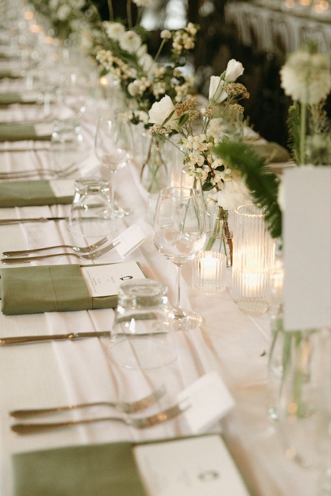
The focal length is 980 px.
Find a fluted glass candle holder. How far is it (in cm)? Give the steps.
Pixel: (251, 259)
Opposite edges: (251, 203), (253, 314)
Size in pixels = √((253 - 251)² + (314 - 203)²) = 111 px
Actual size ≈ 15.4 cm
Depth = focal length · actual size / size in pixels = 980 · 15.4 / 111 = 136.0 cm
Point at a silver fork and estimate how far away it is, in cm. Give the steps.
Pixel: (128, 422)
Opposite edges: (12, 429), (190, 405)
Size in pixels = √((190 - 12)² + (429 - 405)²) = 180 px
Actual size ≈ 20.3 cm
Depth = focal length · actual size / size in pixels = 980 · 20.3 / 180 = 110.5 cm
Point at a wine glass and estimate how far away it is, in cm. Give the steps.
Pixel: (180, 239)
Opposite edges: (178, 187), (183, 330)
Size in pixels = √((183 - 178)² + (330 - 187)²) = 143 px
Actual size ≈ 19.2 cm
Depth = focal length · actual size / size in pixels = 980 · 19.2 / 143 = 131.6 cm
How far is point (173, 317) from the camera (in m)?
1.346
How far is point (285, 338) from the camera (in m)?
1.078
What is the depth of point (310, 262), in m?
1.070
